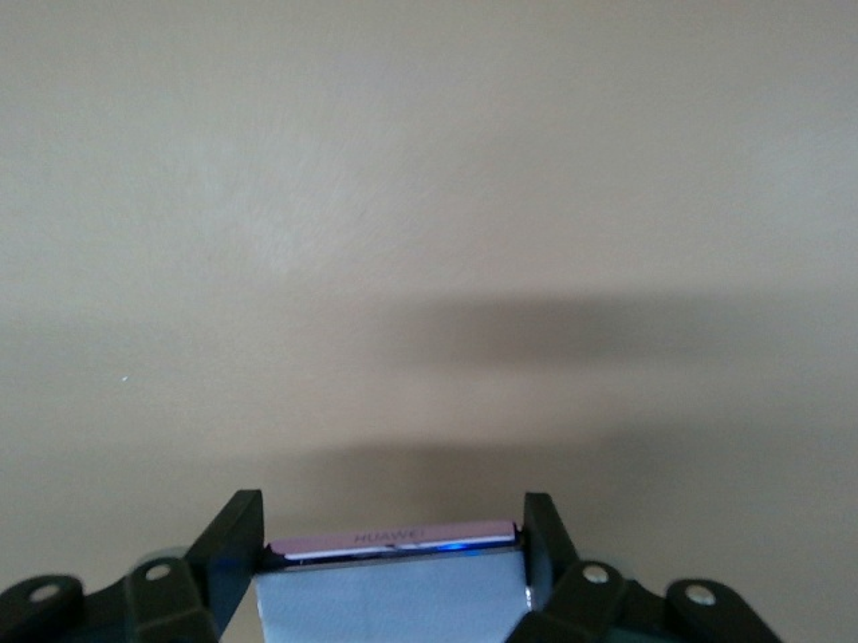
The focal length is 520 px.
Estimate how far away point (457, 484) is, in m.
0.233
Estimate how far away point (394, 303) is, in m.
0.223
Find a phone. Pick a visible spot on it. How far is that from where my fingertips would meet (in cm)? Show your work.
Where the fingertips would meet: pixel (398, 512), depth ~ 16.4 cm
Phone: pixel (426, 583), depth ~ 13.7 cm
Forward = object depth - fingertip depth = 13.7 - 16.4 = -2.7 cm
Right of the fingertips ~ 0.9 cm
Down from the fingertips ~ 0.9 cm
Distance = sqrt(forward**2 + right**2 + down**2) = sqrt((-2.7)**2 + 0.9**2 + 0.9**2) = 3.0 cm
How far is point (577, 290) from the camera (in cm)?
22.1
